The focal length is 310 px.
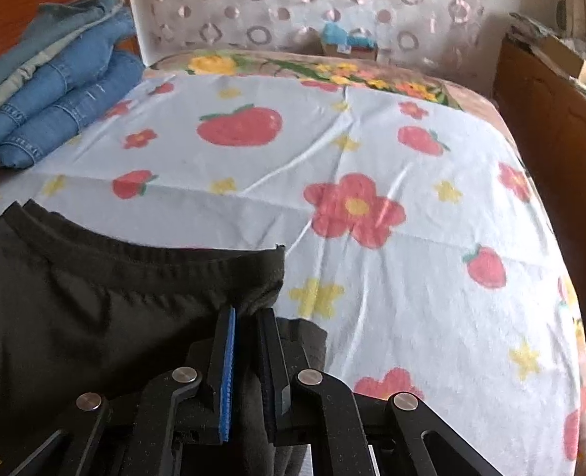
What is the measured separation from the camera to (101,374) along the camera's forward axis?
105 mm

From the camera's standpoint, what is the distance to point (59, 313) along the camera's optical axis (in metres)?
0.12

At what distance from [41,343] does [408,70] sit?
1439 millimetres

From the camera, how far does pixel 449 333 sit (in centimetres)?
14.4

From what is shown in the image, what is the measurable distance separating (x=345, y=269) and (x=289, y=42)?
6.387ft

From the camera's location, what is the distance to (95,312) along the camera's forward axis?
0.12 meters

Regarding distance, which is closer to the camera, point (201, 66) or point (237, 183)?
point (237, 183)

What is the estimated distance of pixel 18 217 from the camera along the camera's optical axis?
0.13 m

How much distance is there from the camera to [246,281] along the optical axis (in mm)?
128

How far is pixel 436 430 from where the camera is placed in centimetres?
5.8

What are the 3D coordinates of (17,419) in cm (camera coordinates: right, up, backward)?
(-11.8, -8.4, -7.8)

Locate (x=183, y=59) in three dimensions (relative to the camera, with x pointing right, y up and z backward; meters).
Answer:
(-0.439, 0.769, -1.111)

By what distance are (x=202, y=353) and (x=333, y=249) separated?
106 mm

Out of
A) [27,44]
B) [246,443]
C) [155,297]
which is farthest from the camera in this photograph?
[27,44]

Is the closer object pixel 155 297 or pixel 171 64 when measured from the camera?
pixel 155 297

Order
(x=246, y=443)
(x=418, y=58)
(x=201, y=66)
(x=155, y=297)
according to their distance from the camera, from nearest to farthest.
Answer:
(x=246, y=443), (x=155, y=297), (x=201, y=66), (x=418, y=58)

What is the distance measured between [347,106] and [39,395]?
33.4 cm

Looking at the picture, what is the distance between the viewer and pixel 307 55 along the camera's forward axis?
117.2 centimetres

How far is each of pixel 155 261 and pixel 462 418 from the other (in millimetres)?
167

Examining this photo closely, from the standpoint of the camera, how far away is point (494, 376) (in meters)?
0.13

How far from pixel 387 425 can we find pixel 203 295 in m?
0.09

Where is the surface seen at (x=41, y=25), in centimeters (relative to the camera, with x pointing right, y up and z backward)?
(-30.0, 27.2, -22.1)
